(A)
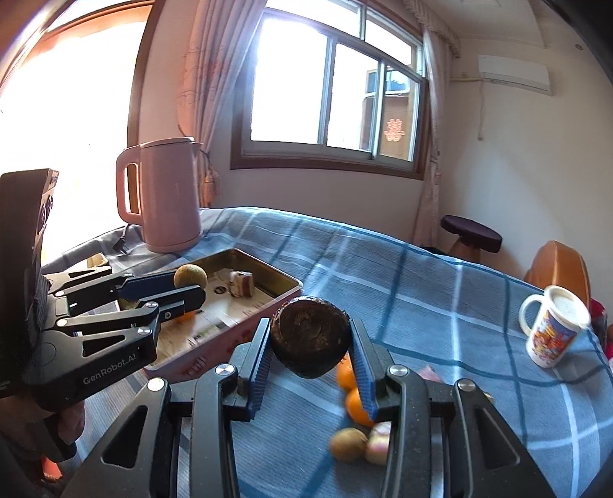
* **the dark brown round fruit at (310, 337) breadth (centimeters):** 3.7
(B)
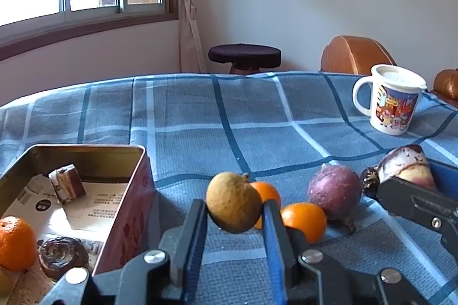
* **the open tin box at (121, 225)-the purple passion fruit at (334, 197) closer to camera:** open tin box
